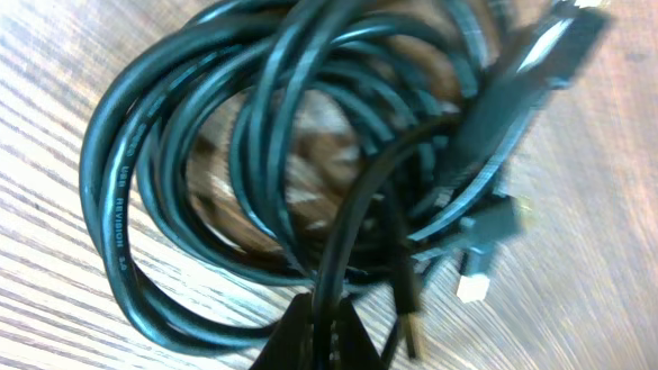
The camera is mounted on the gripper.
> what is distance of point [235, 19] to the camera
Report lengths in m. Leave out the unit.
0.087
> Where along the depth axis is point [266, 39], counting from the camera in m? Leave out the unit.
0.089
> Point [6, 268] — depth in m? Leave out the unit.
0.121
